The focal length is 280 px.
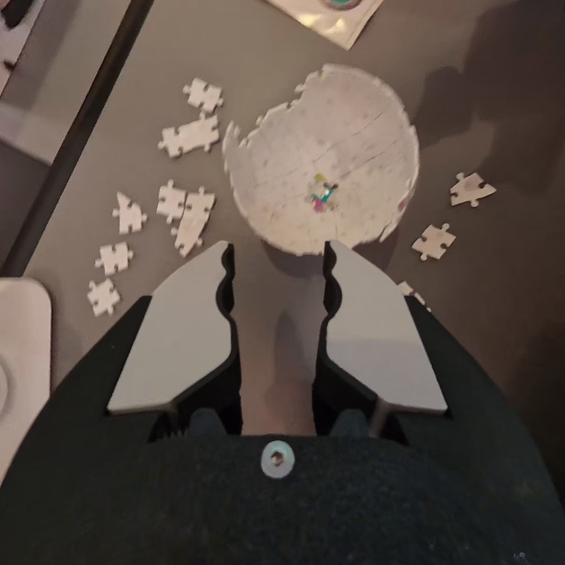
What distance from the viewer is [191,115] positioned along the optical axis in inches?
10.85

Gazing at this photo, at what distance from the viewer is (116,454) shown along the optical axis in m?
0.06

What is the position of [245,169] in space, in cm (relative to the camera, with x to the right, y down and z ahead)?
(-3.0, -9.3, 22.3)

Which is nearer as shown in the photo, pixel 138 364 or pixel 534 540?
pixel 534 540

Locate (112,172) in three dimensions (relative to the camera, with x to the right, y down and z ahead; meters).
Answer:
(-0.177, -0.116, 0.284)

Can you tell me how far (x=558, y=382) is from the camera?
0.27 metres

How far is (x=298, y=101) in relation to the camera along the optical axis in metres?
0.21

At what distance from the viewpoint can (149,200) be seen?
0.28 meters

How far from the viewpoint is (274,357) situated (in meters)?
0.28

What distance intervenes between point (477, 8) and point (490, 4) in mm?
12

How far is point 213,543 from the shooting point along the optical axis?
0.04 meters

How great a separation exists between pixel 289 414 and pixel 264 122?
26.7cm

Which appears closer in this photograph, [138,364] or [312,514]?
[312,514]

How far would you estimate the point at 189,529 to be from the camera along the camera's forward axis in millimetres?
44

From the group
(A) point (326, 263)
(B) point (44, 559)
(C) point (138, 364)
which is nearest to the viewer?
(B) point (44, 559)

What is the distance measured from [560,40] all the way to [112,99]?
1.444ft

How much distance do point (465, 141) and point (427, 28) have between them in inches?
4.60

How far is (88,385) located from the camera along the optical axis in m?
0.07

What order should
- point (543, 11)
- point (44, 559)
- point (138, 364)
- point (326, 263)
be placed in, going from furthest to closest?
point (543, 11) > point (326, 263) > point (138, 364) > point (44, 559)

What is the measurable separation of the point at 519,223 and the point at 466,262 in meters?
0.06

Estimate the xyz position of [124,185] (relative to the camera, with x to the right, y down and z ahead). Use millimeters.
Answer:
(-164, -102, 284)

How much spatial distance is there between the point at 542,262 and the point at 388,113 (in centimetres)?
20.9

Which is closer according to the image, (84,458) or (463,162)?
(84,458)
